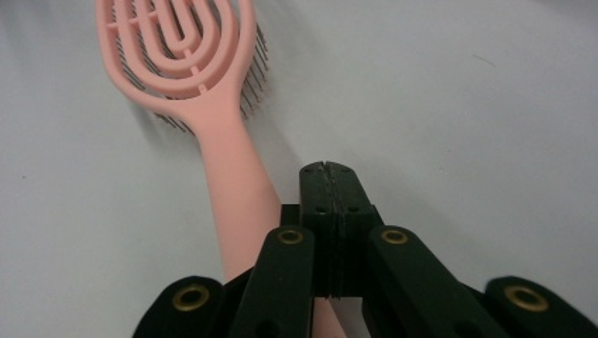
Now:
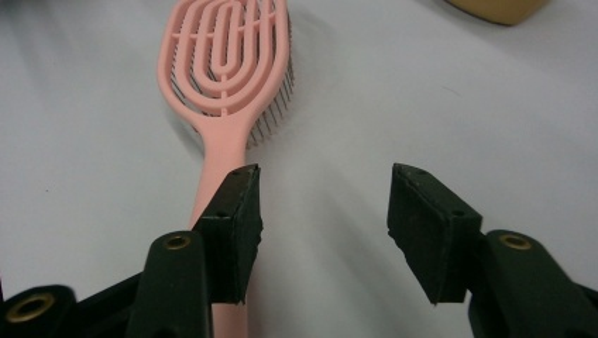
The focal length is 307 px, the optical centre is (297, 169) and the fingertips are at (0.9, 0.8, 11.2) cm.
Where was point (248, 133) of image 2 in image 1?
[238, 104]
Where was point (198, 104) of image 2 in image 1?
[167, 89]
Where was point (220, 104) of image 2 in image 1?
[195, 82]
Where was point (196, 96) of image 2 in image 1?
[162, 81]
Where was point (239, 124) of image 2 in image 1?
[225, 97]
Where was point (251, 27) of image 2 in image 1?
out of view
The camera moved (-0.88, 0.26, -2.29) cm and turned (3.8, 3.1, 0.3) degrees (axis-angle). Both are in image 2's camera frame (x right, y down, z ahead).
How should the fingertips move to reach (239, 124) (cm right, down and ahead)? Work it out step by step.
Same point in image 1: (225, 97)
Lens distortion: small
Without the rotation = (225, 97) rotated by (-3.8, -3.1, -0.3) degrees = (208, 118)
Shift in x = 208 - 239 = -31 px
Pixels from centre = 208 - 297 = -89 px
Depth = (focal length * move right - pixels from centre * move ahead) / shift = (307 * (-0.88) - (-89) * (-2.29)) / (-31) = (-270.16 - 203.81) / (-31) = -473.97 / (-31) = 15.3 cm
Right of the camera = (x - centre x) * depth / focal length = (239 - 297) * 15.3 / 307 = -2.9 cm
Down from the camera = (y - centre y) * depth / focal length = (124 - 169) * 15.3 / 307 = -2.2 cm
From the fingertips = (right, down, depth) - fingertips = (-2.9, -2.2, 15.3) - (0.9, 0.8, 11.2) = (-3.8, -3.0, 4.1) cm
Would the fingertips close on that exact spot? no
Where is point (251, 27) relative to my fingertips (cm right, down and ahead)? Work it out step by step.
Same point in image 1: out of view, so can't triangulate
Estimated depth ~ 16.6 cm
Right of the camera = (x - centre x) * depth / focal length = (251 - 297) * 16.6 / 307 = -2.5 cm
Down from the camera = (y - centre y) * depth / focal length = (27 - 169) * 16.6 / 307 = -7.7 cm
From the fingertips = (right, down, depth) - fingertips = (-2.5, -7.7, 16.6) - (0.9, 0.8, 11.2) = (-3.4, -8.5, 5.4) cm
Would the fingertips close on that exact spot? no
